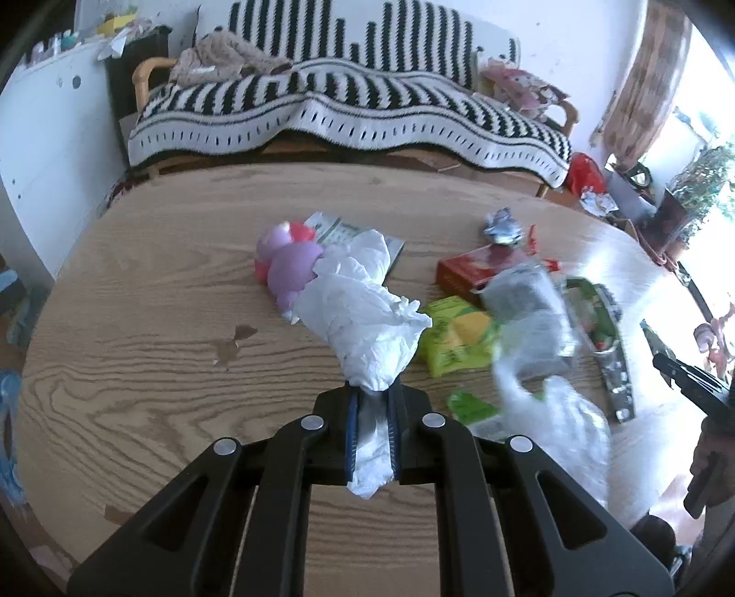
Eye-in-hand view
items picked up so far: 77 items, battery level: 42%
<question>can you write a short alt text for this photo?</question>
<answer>A robot gripper holds a crumpled white tissue above a wooden table scattered with wrappers and other small items.</answer>
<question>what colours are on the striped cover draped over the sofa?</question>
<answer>black and white</answer>
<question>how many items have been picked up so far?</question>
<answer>77 items have been picked up so far.</answer>
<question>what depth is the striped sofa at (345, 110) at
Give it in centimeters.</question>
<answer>66.9</answer>
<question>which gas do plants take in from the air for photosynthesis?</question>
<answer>carbon dioxide</answer>
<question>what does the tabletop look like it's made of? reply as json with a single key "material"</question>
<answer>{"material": "wood"}</answer>
